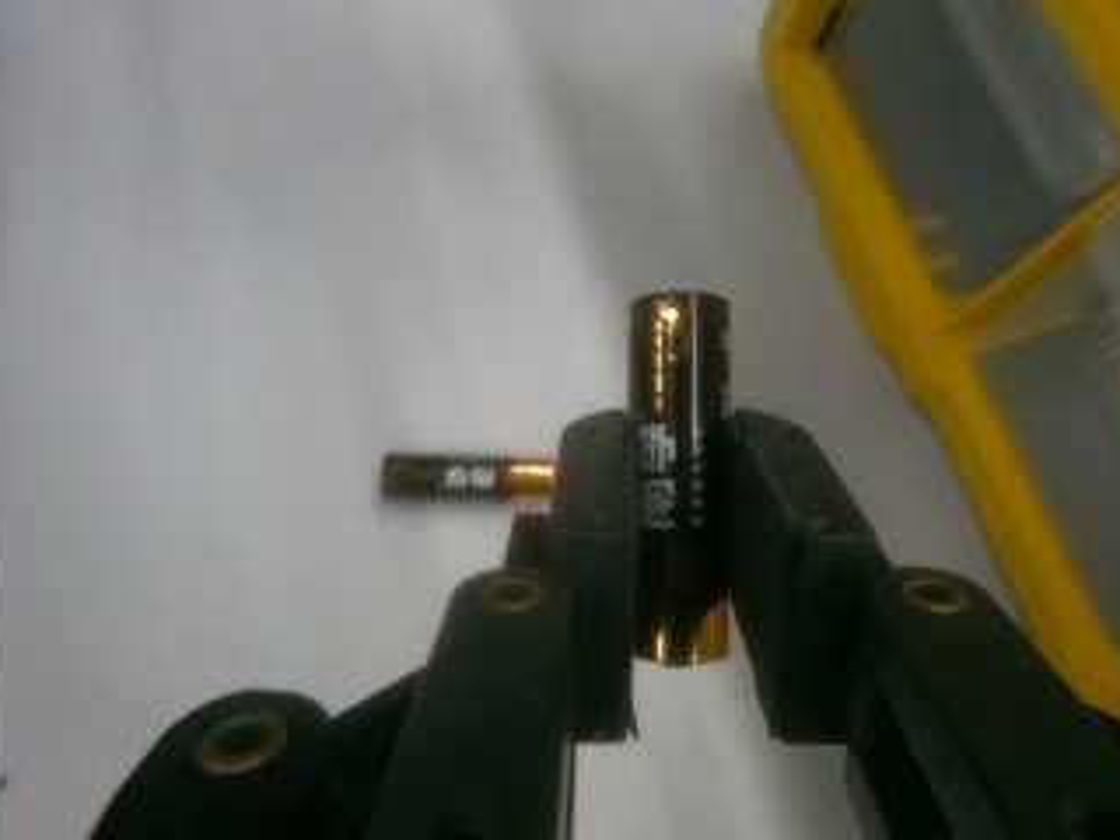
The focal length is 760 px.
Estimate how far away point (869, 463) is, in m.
0.253
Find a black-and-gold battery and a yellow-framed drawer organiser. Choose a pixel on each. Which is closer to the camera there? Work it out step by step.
Black-and-gold battery: pixel (677, 320), depth ≈ 9.7 cm
Yellow-framed drawer organiser: pixel (1076, 155), depth ≈ 18.0 cm
Compare the depths: 9.7 < 18.0
Answer: black-and-gold battery
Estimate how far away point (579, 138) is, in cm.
27.7
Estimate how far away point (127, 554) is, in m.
0.204
